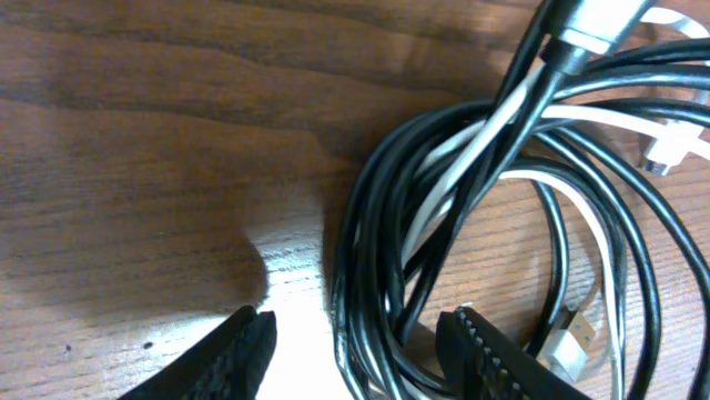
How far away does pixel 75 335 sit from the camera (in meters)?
0.09

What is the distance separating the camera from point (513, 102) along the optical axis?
0.07 m

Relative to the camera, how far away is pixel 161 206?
0.09m

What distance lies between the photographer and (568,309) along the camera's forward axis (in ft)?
0.48

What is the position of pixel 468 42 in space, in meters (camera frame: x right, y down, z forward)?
(0.031, -0.045, 0.102)

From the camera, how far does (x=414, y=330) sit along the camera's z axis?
0.402ft

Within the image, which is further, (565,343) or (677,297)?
(677,297)

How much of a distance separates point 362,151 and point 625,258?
11.5cm

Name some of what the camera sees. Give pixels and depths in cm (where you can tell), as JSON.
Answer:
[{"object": "flat white plug", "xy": [568, 340], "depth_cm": 13.9}, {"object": "shorter white cable", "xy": [577, 117]}]

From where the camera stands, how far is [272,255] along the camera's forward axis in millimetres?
101

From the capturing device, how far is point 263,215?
0.10 meters

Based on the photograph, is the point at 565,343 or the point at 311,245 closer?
the point at 311,245

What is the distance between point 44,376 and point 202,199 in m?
0.06

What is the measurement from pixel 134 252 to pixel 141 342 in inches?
1.04

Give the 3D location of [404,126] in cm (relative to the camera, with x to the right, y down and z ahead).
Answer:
(1.2, -2.0, 9.6)

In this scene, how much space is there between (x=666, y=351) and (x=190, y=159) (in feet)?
0.79

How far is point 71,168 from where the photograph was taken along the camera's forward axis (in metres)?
0.08

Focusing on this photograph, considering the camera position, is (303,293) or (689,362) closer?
(303,293)
